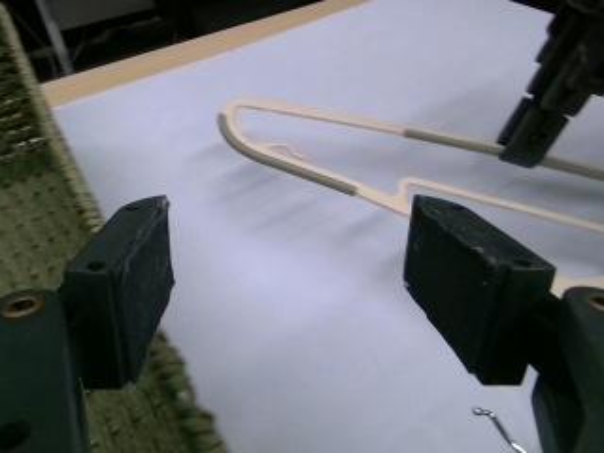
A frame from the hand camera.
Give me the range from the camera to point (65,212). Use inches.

Roughly 11.3in from the viewpoint.

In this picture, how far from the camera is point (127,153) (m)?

It's roughly 0.344m from the lens.

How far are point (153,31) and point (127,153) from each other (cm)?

~191.9cm

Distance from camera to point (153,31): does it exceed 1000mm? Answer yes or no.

yes

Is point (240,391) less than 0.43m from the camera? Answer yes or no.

yes

